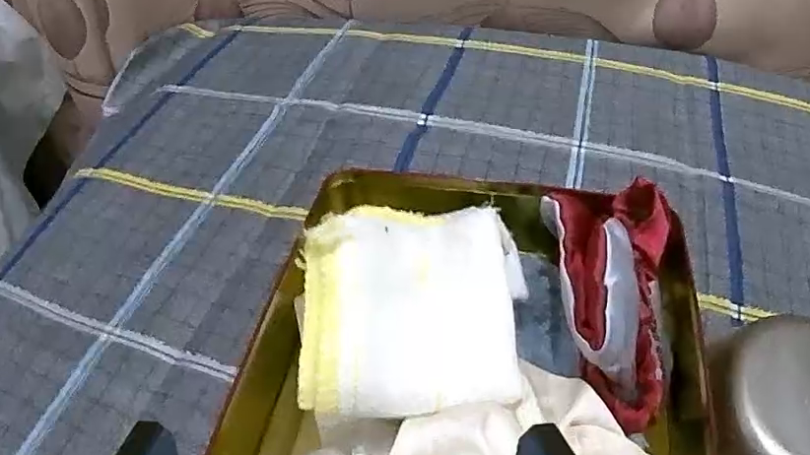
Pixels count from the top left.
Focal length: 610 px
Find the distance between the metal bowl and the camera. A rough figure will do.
roughly 187mm

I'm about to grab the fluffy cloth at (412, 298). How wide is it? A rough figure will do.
roughly 67mm

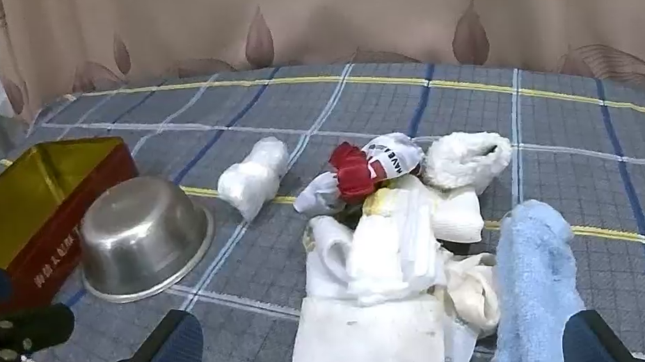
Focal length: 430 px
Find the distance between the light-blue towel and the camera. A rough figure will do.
roughly 200mm

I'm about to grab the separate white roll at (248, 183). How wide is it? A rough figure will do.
roughly 38mm

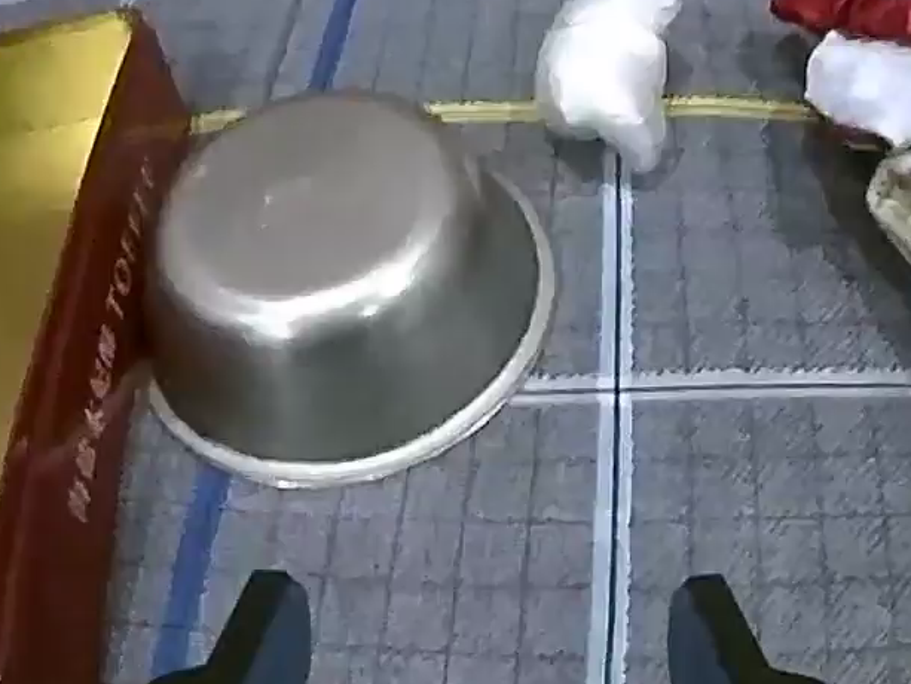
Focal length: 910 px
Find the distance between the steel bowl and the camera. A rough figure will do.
roughly 219mm

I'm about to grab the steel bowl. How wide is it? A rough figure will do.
roughly 115mm

